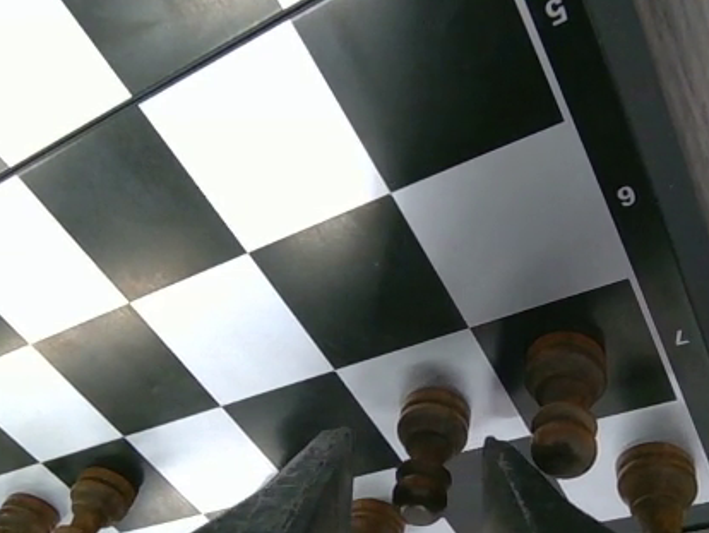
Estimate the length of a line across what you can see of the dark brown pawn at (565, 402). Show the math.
Real size ≈ 2.7 cm
Endpoints: (565, 333), (565, 477)
Apparent size = 477 − 333 = 144 px
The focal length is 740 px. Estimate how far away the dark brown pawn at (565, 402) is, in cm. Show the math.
Depth = focal length × real size / apparent size = 740 × 2.7 / 144 = 13.9 cm
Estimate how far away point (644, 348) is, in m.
0.142
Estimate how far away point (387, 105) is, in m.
0.118
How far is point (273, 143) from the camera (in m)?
0.125
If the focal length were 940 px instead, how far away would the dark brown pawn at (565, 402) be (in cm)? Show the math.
Depth = focal length × real size / apparent size = 940 × 2.7 / 144 = 17.6 cm
